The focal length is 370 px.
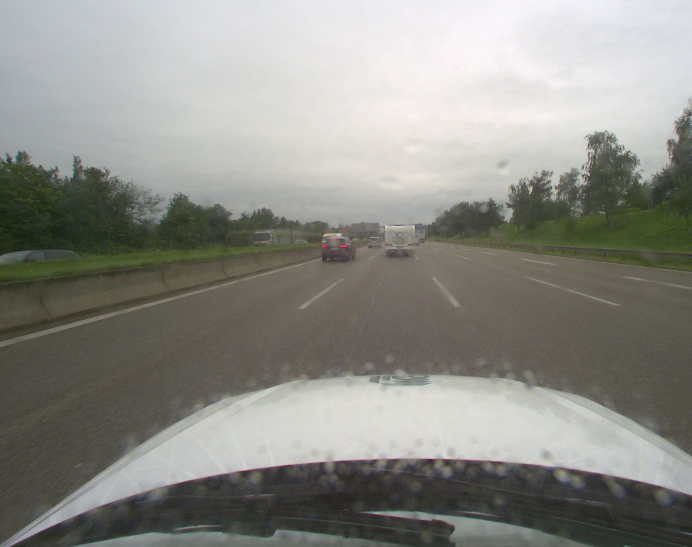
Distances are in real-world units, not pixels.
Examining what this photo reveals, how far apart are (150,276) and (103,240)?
46.3 metres

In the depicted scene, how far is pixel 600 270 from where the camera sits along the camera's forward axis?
14961mm

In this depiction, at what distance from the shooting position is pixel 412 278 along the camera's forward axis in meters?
14.1

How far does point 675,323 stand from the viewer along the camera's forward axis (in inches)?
229

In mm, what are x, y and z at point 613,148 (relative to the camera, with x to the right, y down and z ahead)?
(32450, -14789, 39215)

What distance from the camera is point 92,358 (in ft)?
17.6

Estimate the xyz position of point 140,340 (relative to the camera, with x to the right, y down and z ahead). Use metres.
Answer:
(-3.07, 0.97, 6.25)

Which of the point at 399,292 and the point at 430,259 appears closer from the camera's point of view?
the point at 399,292

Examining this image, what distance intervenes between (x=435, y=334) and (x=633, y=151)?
46.6m

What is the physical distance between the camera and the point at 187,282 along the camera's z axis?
12.4m

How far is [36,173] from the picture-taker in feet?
146

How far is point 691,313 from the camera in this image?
6.48 m

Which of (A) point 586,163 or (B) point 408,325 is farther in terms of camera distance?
(A) point 586,163

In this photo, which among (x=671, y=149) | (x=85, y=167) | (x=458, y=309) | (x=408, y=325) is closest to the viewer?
(x=408, y=325)

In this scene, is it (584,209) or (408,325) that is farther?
(584,209)

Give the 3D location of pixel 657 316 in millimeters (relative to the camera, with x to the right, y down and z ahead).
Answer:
(5881, 826, 6297)

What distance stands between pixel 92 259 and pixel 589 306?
1410 centimetres

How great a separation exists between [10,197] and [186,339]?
153 feet

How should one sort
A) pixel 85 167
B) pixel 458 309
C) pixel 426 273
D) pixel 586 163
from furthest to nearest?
pixel 85 167
pixel 586 163
pixel 426 273
pixel 458 309

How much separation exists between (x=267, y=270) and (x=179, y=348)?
13.1 metres

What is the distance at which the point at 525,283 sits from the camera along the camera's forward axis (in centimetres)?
1138

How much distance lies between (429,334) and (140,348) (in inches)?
165

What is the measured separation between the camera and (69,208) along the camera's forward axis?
44307mm
